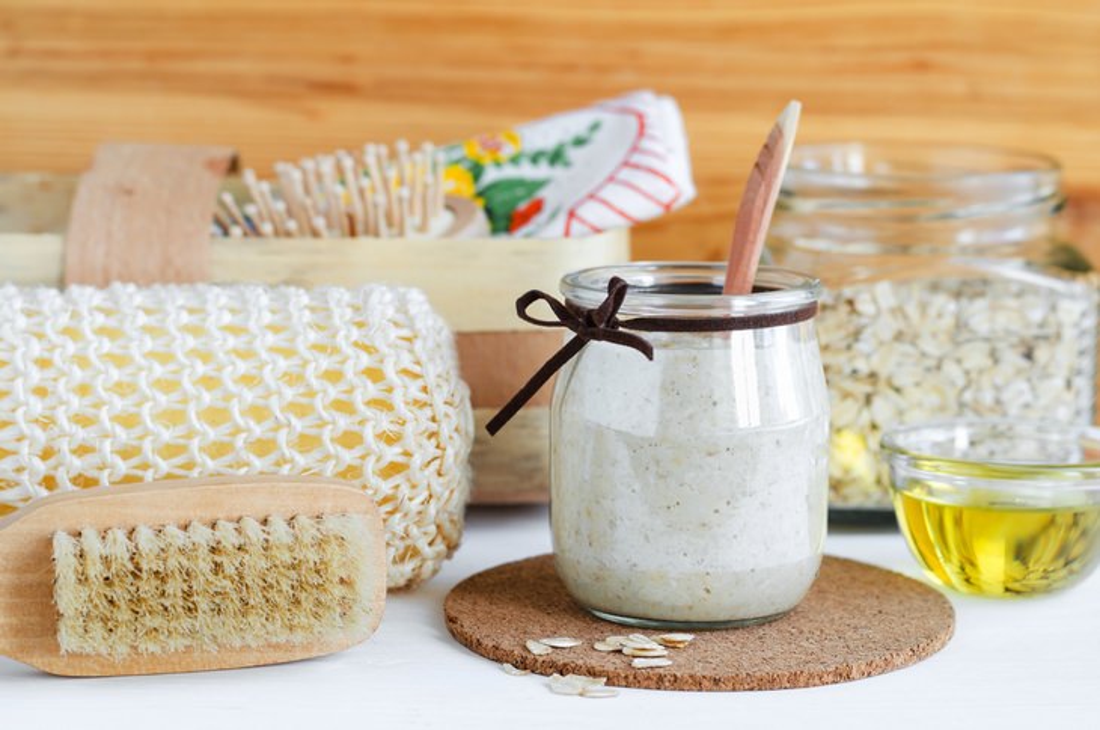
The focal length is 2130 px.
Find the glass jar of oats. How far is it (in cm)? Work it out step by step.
Position in the image: (935, 294)
Edge pixels: (892, 147), (971, 415)
Span in the image = √((971 − 892)² + (415 − 147)²) = 279 px
Actual span ≈ 7.5 cm
Depth = focal length × actual span ÷ span in the image = 2130 × 7.5 ÷ 279 = 57.3 cm
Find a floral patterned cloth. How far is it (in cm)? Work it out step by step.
Position in the image: (577, 168)
Edge pixels: (448, 189), (686, 153)
Span in the image = √((686 − 448)² + (189 − 153)²) = 241 px
Actual span ≈ 6.9 cm
Depth = focal length × actual span ÷ span in the image = 2130 × 6.9 ÷ 241 = 61.0 cm
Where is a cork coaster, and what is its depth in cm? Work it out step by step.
Position in the image: (715, 659)
Edge pixels: (448, 628), (950, 637)
Span in the image = √((950 − 448)² + (637 − 628)²) = 502 px
Actual span ≈ 11.3 cm
Depth = focal length × actual span ÷ span in the image = 2130 × 11.3 ÷ 502 = 47.9 cm
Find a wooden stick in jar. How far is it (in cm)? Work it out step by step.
Position in the image: (760, 202)
Edge pixels: (731, 293), (791, 101)
Span in the image = √((791 − 731)² + (293 − 101)²) = 201 px
Actual span ≈ 4.5 cm
Depth = focal length × actual span ÷ span in the image = 2130 × 4.5 ÷ 201 = 47.7 cm
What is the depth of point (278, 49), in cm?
66.8
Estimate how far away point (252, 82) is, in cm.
67.1
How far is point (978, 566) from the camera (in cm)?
51.4
